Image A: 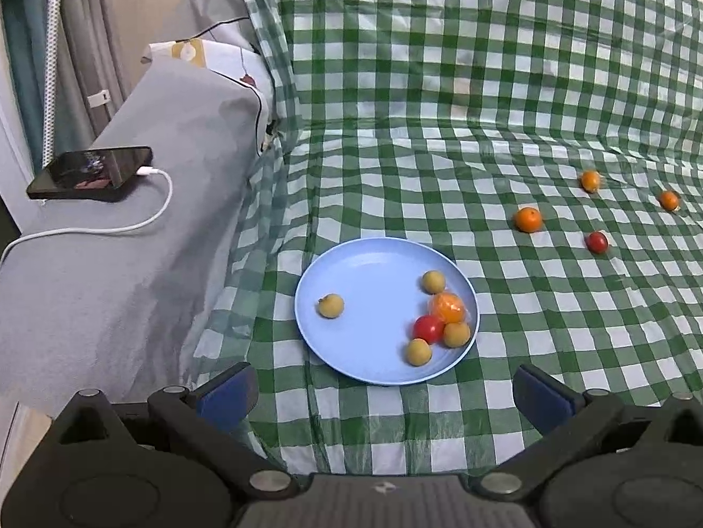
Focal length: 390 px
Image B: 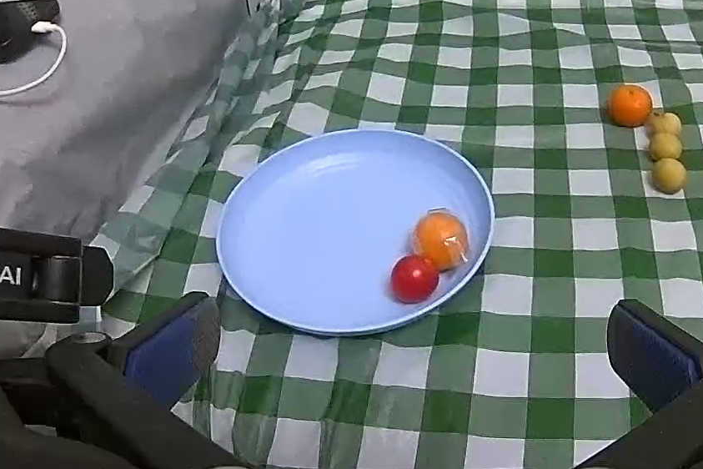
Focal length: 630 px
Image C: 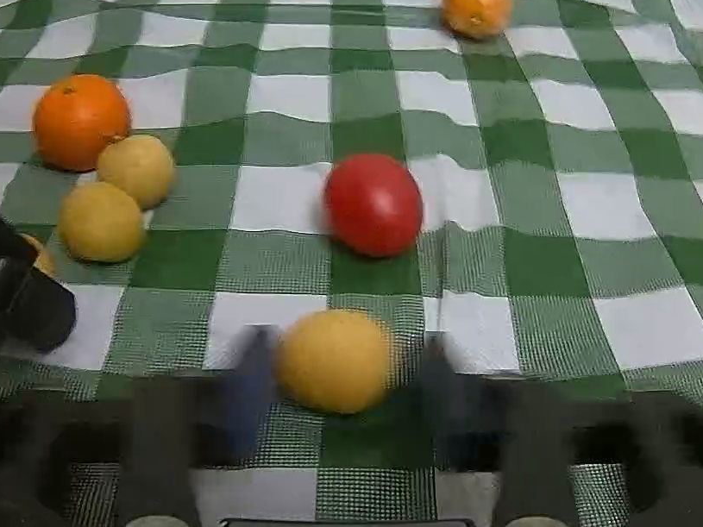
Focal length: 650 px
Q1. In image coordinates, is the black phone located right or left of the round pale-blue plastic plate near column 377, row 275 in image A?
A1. left

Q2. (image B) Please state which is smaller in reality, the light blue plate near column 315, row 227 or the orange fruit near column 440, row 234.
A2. the orange fruit

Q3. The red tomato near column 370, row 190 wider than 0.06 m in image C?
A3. no

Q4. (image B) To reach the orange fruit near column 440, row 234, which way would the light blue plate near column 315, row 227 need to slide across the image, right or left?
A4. right

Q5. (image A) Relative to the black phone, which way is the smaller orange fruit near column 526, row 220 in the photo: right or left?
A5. right

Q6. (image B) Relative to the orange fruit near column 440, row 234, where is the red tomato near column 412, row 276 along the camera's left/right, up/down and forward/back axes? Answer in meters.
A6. 0.019 m to the left, 0.025 m down, 0.015 m back

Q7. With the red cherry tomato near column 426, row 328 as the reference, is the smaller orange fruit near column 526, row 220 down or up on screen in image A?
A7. up

